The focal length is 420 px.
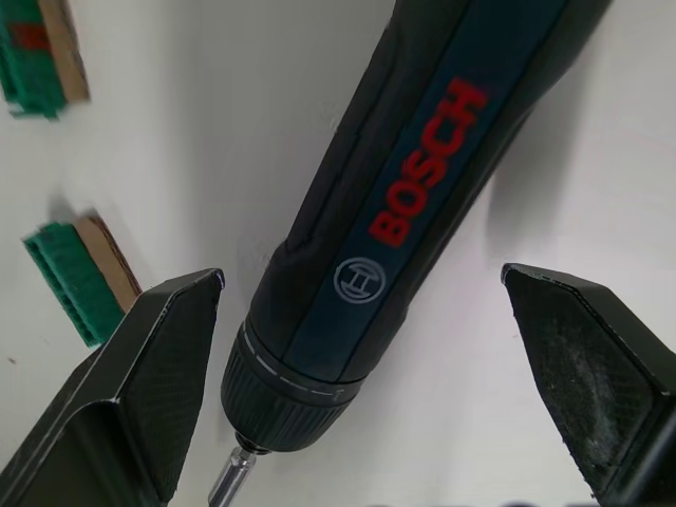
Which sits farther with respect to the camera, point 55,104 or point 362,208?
point 55,104

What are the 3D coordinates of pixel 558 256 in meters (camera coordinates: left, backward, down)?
(-0.057, -0.109, 0.001)

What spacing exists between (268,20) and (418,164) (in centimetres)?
6.4

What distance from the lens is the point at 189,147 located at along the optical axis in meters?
0.129

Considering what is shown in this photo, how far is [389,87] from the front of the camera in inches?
3.00

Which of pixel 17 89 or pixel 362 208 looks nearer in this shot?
pixel 362 208

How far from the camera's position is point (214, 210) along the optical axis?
0.440ft

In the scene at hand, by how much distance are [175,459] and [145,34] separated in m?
0.115

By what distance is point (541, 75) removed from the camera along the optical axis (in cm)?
7.6

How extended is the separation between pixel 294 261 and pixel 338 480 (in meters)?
0.097

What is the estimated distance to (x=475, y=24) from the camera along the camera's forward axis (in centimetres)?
7.0

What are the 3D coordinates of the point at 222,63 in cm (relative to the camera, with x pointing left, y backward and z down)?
(3.4, -11.7, -5.3)

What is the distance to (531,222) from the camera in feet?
0.354

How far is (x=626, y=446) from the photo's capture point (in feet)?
0.203

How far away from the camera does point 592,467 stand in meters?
0.071

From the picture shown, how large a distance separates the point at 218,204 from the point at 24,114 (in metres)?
0.064

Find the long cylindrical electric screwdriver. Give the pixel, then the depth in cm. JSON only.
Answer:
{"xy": [421, 180], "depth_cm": 8.2}

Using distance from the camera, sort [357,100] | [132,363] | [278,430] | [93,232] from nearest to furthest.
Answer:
[132,363], [357,100], [278,430], [93,232]
